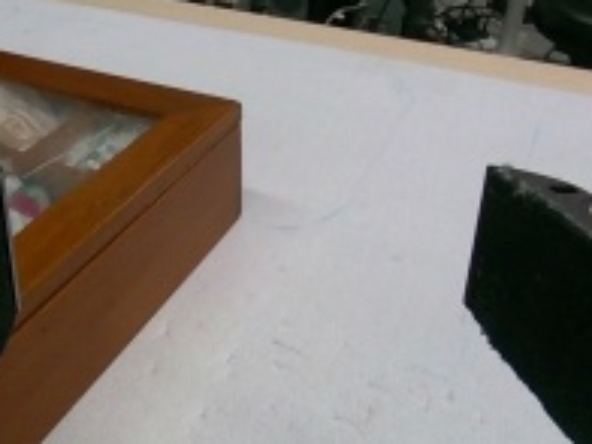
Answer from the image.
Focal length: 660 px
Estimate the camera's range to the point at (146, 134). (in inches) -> Approximately 10.1 in.
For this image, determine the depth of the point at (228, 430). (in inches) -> That's 8.8 in.
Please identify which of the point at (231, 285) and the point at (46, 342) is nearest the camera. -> The point at (46, 342), it seems.
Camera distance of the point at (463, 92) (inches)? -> The point at (463, 92) sits about 16.8 in away.
